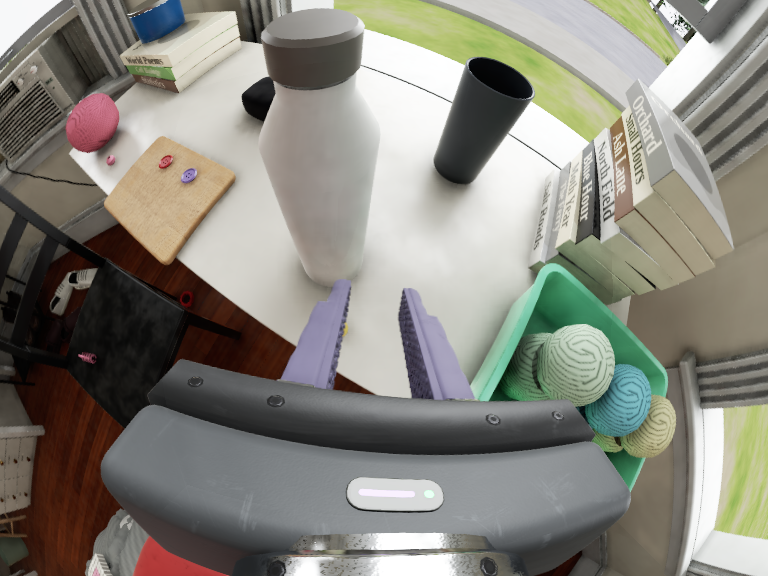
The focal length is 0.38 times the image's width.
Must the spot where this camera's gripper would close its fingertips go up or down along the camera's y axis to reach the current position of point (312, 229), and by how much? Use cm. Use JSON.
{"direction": "up", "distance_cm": 4.9}

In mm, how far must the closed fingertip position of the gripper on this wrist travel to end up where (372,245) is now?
155

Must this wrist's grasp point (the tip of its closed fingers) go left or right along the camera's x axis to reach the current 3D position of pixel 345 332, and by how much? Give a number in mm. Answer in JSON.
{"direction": "left", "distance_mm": 35}

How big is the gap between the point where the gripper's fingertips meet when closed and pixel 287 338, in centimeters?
15.0

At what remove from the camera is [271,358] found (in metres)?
1.063

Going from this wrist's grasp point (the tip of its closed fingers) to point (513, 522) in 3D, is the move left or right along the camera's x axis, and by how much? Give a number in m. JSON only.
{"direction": "right", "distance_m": 0.032}

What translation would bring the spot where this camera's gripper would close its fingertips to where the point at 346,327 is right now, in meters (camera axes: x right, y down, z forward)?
(-0.034, 0.034, 0.098)

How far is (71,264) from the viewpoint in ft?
3.308

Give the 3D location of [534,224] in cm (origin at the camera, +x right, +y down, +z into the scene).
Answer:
(22.7, -9.6, 39.2)

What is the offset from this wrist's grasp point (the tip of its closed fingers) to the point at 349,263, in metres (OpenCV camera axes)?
(-0.027, -0.032, 0.070)

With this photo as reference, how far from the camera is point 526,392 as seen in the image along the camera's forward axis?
25.8 cm

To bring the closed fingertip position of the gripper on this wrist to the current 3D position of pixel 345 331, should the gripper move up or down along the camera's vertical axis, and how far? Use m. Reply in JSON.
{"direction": "down", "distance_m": 0.038}

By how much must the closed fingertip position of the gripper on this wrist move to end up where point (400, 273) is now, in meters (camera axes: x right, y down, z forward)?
(0.026, -0.025, 0.137)

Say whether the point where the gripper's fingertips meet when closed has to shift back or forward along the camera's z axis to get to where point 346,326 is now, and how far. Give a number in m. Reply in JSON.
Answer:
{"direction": "forward", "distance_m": 0.098}

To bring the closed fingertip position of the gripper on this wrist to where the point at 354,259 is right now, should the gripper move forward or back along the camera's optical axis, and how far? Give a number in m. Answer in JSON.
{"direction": "forward", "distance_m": 0.071}

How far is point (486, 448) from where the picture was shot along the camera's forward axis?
6.1 centimetres

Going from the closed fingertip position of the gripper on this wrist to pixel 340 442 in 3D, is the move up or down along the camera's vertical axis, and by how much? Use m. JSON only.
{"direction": "down", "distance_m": 0.026}
